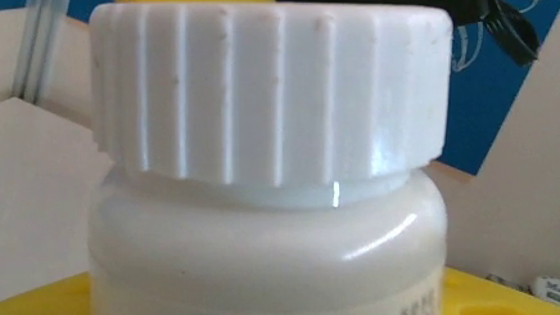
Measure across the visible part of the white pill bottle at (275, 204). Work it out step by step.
Physical span ≈ 4.1 cm
Edges: (94, 204), (442, 204)
Apparent span = 442 − 94 = 348 px
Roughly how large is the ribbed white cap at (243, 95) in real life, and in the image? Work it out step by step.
Physical span ≈ 4.1 cm
Edges: (93, 95), (447, 95)
Apparent span = 447 − 93 = 354 px
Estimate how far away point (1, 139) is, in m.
0.61
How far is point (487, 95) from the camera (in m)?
0.65
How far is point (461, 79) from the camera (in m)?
0.65
